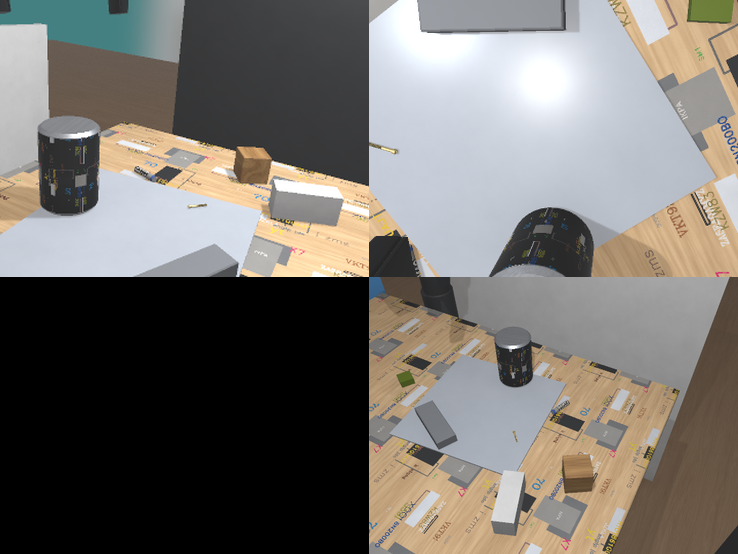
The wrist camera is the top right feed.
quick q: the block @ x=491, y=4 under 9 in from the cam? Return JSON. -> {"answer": false}
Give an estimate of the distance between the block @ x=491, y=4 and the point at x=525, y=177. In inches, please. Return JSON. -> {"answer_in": 5.6}
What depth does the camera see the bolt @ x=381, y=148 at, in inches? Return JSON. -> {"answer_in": 14.7}
